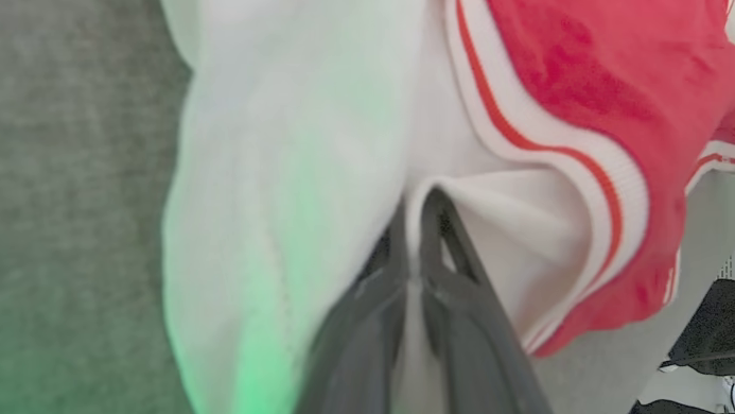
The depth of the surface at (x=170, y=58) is 0.069 meters.
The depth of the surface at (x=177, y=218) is 0.073 meters.
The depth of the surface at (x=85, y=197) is 0.067 meters.
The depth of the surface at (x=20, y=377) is 0.066 meters.
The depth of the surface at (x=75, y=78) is 0.064 meters.
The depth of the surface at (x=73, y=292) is 0.068 meters.
